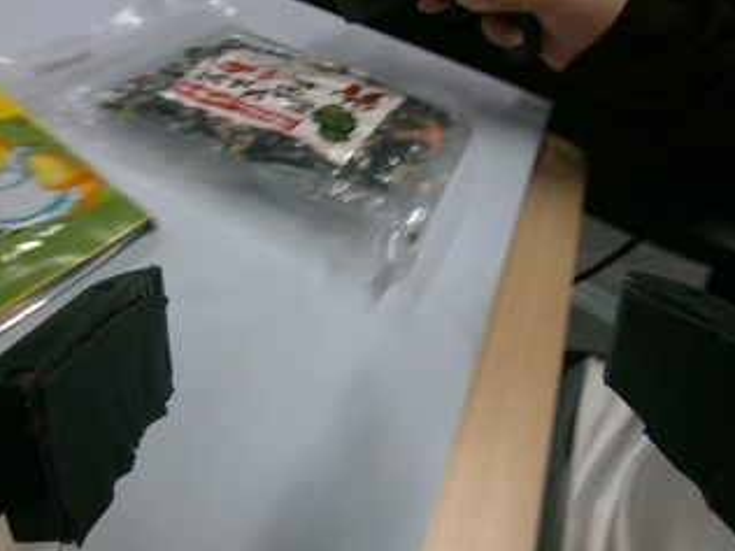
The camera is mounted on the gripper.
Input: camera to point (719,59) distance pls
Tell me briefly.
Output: Estimated at 0.323 meters.
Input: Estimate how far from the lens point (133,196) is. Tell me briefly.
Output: Roughly 0.244 meters.
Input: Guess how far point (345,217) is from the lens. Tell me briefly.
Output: Somewhere near 0.278 meters.
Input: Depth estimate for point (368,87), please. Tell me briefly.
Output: Looks like 0.325 meters.
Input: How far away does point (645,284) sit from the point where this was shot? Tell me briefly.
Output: 0.089 meters, roughly.
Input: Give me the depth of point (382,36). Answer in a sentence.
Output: The depth is 0.457 meters.
